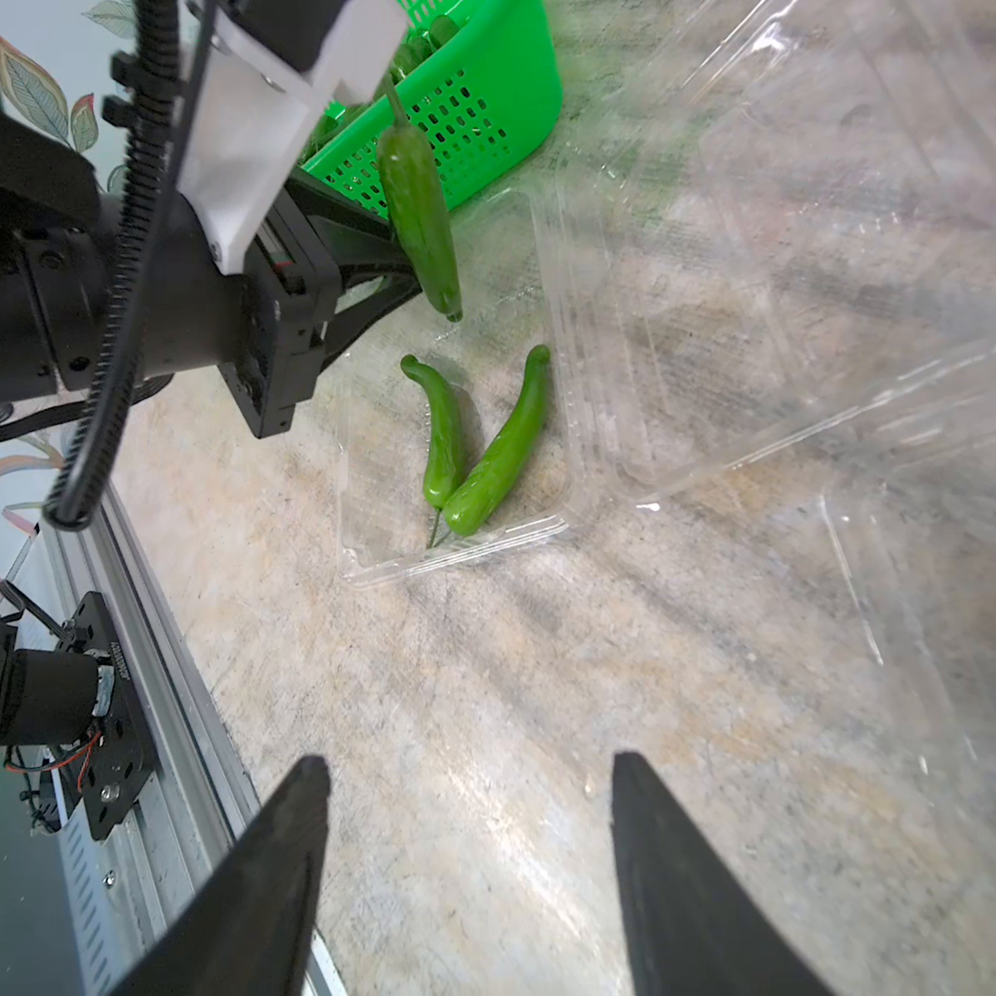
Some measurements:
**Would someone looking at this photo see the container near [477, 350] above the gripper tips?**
Yes.

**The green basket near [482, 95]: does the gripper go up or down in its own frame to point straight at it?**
It's up in the gripper's frame.

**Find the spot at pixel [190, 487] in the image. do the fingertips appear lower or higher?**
The fingertips are lower in the image.

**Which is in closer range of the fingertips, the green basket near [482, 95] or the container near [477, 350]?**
The container, it's closer.

